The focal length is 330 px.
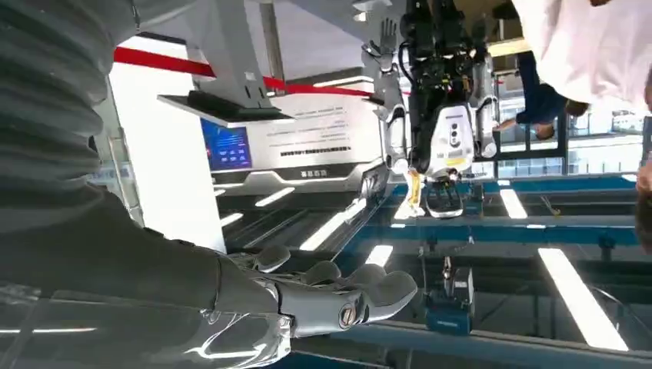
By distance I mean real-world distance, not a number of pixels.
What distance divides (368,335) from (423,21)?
207.8cm

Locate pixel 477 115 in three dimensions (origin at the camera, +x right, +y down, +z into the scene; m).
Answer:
(0.893, -0.421, 1.954)

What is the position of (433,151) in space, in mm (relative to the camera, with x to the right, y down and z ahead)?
(592, -195, 1842)

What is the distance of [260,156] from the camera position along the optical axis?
27.801 feet

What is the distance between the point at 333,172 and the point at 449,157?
19.966 feet

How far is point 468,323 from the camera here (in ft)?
6.579

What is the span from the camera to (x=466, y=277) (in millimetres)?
2049

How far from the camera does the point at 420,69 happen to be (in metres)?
1.844

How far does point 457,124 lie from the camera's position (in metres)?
1.813

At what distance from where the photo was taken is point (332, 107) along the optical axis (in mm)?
7501

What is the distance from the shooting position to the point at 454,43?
6.067 feet

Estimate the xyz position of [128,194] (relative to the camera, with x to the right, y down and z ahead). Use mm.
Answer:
(-1824, 66, 3038)

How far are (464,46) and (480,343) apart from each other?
1830 mm

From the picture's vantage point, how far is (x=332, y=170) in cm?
789.6

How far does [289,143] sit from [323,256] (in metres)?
4.658

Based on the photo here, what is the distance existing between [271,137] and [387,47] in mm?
6658

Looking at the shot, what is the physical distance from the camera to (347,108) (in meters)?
7.406
